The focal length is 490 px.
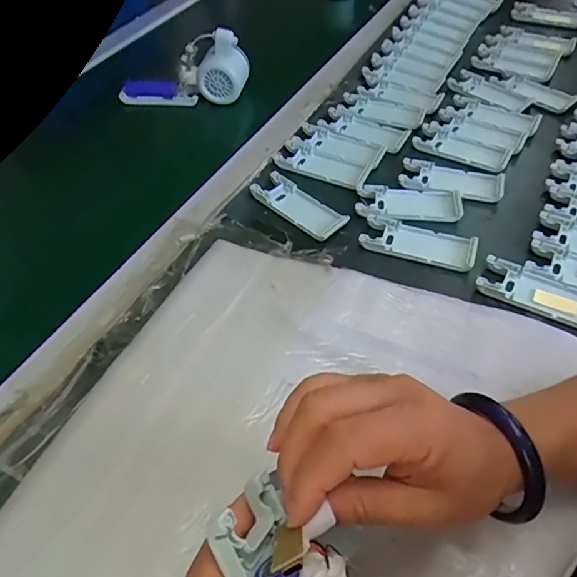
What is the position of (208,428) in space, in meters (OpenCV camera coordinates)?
(-0.056, 0.099, 0.345)

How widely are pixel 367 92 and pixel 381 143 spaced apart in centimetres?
10.6

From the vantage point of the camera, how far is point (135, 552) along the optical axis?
0.300m

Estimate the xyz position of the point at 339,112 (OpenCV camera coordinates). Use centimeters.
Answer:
(6.2, -21.5, 59.6)

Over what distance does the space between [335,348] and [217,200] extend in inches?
8.36

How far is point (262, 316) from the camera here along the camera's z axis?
404mm

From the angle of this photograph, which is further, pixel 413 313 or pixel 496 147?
pixel 496 147

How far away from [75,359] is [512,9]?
80.0 cm

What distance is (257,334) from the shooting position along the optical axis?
1.291 ft

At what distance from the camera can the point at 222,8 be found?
57.81 inches

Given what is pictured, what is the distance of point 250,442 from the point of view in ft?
1.109

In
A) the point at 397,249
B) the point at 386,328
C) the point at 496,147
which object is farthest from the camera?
the point at 496,147

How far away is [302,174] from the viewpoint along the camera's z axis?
534 mm

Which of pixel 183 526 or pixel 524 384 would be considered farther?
pixel 524 384

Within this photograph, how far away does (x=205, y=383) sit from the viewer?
1.198 ft

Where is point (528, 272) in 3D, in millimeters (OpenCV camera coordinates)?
(212, -14, 432)

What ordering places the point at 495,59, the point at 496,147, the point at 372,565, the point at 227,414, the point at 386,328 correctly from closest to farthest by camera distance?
the point at 372,565 < the point at 227,414 < the point at 386,328 < the point at 496,147 < the point at 495,59

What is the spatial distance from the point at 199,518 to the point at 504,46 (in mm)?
710

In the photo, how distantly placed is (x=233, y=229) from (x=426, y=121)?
0.932ft

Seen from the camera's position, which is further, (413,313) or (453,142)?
(453,142)

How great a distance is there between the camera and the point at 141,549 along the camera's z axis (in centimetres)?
30.1

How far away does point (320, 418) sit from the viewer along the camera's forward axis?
21.8cm

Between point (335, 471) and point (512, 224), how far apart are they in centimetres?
37.5
